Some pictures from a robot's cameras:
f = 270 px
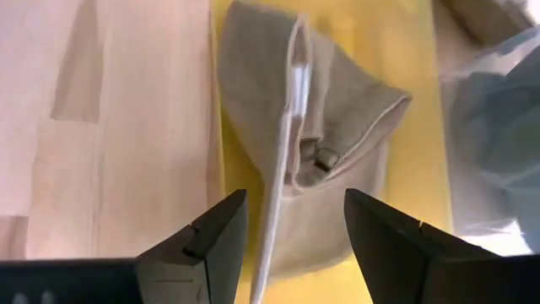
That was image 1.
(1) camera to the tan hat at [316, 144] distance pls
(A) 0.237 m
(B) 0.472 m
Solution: (A) 0.237 m
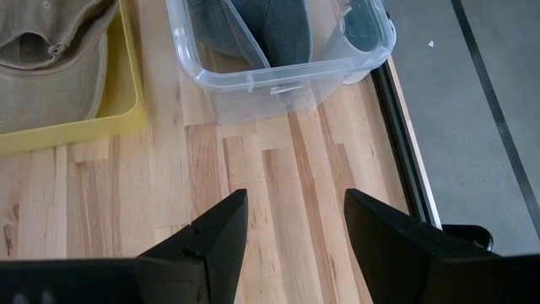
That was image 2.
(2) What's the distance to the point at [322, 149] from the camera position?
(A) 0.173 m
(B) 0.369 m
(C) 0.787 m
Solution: (B) 0.369 m
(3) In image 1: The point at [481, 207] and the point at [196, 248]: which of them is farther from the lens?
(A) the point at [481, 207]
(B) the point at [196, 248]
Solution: (A) the point at [481, 207]
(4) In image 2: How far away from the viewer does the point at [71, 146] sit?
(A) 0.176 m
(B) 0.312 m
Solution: (B) 0.312 m
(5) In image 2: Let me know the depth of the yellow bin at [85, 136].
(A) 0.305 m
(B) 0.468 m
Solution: (A) 0.305 m
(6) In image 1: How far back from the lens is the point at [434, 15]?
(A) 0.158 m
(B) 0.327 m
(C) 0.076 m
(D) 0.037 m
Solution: (B) 0.327 m
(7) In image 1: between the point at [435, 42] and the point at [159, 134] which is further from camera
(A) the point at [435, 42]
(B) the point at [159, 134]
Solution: (A) the point at [435, 42]
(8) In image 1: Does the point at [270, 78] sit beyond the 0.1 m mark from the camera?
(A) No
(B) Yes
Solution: (B) Yes
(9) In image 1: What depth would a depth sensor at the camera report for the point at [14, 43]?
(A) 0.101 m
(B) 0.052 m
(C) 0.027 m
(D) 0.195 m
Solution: (D) 0.195 m
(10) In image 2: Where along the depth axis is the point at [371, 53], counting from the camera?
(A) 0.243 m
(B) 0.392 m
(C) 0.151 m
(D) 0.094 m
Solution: (A) 0.243 m
